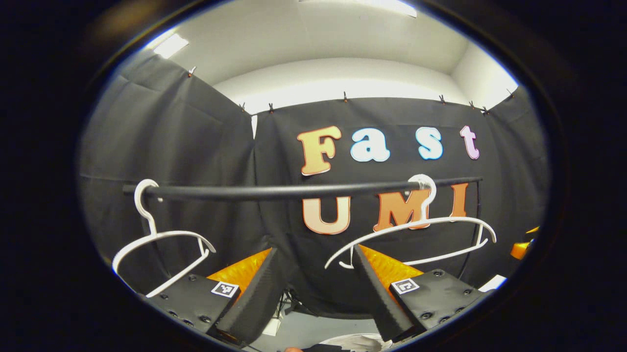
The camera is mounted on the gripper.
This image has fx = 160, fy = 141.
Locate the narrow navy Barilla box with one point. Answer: not in this picture
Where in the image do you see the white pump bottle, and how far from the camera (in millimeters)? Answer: not in this picture
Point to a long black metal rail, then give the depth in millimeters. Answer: x=294, y=192, 186 millimetres
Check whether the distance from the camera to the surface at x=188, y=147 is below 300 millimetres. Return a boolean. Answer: false
